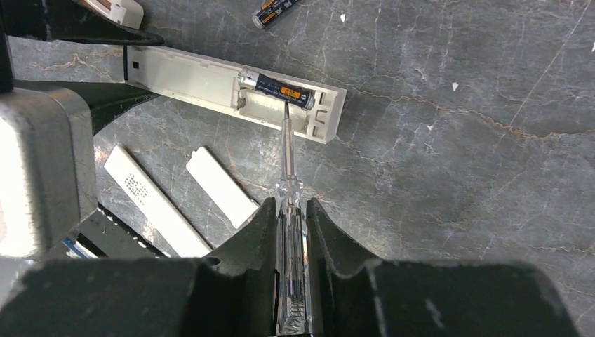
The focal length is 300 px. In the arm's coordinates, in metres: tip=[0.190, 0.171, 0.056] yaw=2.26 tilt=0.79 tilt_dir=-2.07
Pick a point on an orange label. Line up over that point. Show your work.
Orange label: pixel (290, 92)
Spot straight below the gripper: (321, 183)
Gap right in the image ~ -0.010 m
Gap up in the image ~ 0.055 m
Image right, in the arm's axes = (cos(yaw), sin(yaw)) = (cos(2.26), sin(2.26)) = (-0.636, 0.772)
Image up, in the arm's axes = (-sin(yaw), cos(yaw)) = (-0.772, -0.636)
Move = gap right * image right + gap up * image up = -0.010 * (-0.636, 0.772) + 0.055 * (-0.772, -0.636) = (-0.036, -0.043) m
Goal = tip + move = (0.190, 0.171) + (-0.036, -0.043) = (0.154, 0.128) m
Distance to move = sqrt((-0.036)**2 + (-0.043)**2) = 0.056 m
Lined up already (within 0.02 m)? 0.056 >= 0.02, so no
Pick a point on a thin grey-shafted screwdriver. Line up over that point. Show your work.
Thin grey-shafted screwdriver: pixel (287, 133)
Spot straight below the gripper: (321, 183)
Gap right in the image ~ -0.005 m
Gap up in the image ~ 0.034 m
Image right, in the arm's axes = (cos(yaw), sin(yaw)) = (cos(2.26), sin(2.26)) = (-0.636, 0.772)
Image up, in the arm's axes = (-sin(yaw), cos(yaw)) = (-0.772, -0.636)
Move = gap right * image right + gap up * image up = -0.005 * (-0.636, 0.772) + 0.034 * (-0.772, -0.636) = (-0.023, -0.025) m
Goal = tip + move = (0.190, 0.171) + (-0.023, -0.025) = (0.167, 0.146) m
Distance to move = sqrt((-0.023)**2 + (-0.025)**2) = 0.034 m
Lined up already (within 0.02 m)? 0.034 >= 0.02, so no
